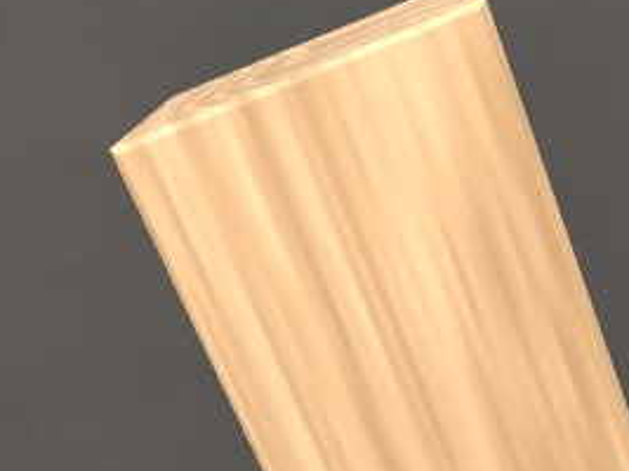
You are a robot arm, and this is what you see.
Distance from the block @ column 413, row 347 to pixel column 210, row 443? Answer in a sentence.

The direct distance between pixel column 210, row 443 and the block @ column 413, row 347 works out to 4.4 centimetres.

Quick sanity check: the block @ column 413, row 347 more than 10 centimetres out from the camera? True or false?

False

Could you tell me how far apart pixel column 156, row 323 and pixel column 102, row 104 really are? Answer in a sentence.

The direct distance between pixel column 156, row 323 and pixel column 102, row 104 works out to 2.5 centimetres.

Range to pixel column 528, row 415? Answer in a sentence.

The distance between the camera and pixel column 528, row 415 comes out to 8.3 centimetres.

What depth does the camera see pixel column 12, row 170 at? Answer in a sentence.

Seen from the camera, pixel column 12, row 170 lies at a depth of 10.9 centimetres.

Estimate the camera's range to pixel column 102, row 104. Answer in a sentence.

Along the camera's viewing axis, pixel column 102, row 104 is 10.6 centimetres out.

Distance, pixel column 528, row 415 to pixel column 12, row 170? Answer in a sentence.

As the crow flies, pixel column 528, row 415 to pixel column 12, row 170 is 6.1 centimetres.

In this picture, how far from the camera is pixel column 210, row 443? Answer in a sentence.

Along the camera's viewing axis, pixel column 210, row 443 is 11.7 centimetres out.

